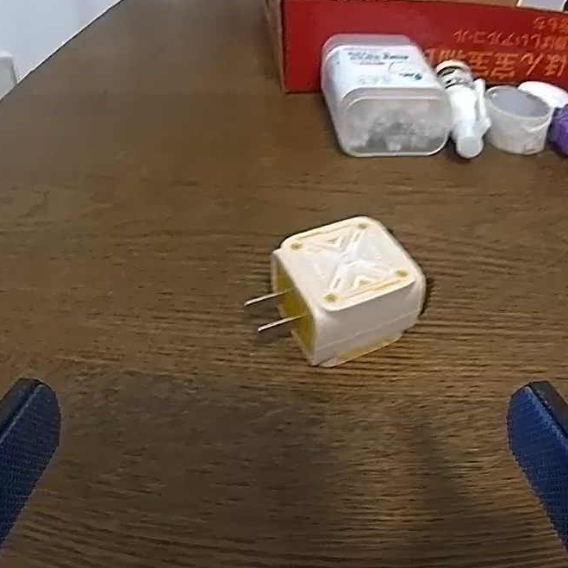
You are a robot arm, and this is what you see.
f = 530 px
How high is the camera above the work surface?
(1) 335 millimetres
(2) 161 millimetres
2
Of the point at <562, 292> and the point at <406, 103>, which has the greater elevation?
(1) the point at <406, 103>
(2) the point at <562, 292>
1
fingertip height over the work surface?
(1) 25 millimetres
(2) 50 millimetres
2
